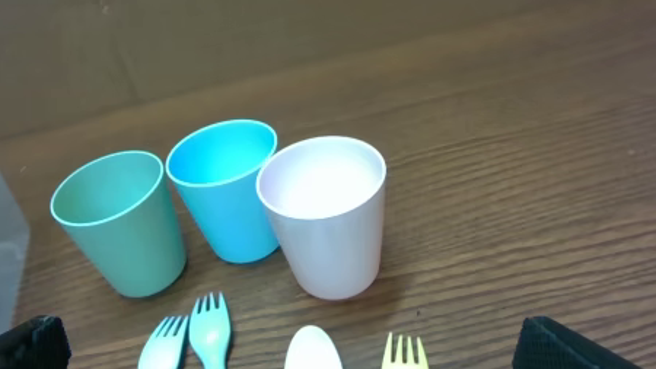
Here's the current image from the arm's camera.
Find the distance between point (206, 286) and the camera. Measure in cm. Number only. 33
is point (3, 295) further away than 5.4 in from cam yes
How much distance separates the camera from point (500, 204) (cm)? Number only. 36
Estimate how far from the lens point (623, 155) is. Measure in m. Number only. 0.39
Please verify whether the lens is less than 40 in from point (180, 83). yes
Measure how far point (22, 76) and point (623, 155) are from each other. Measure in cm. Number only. 62
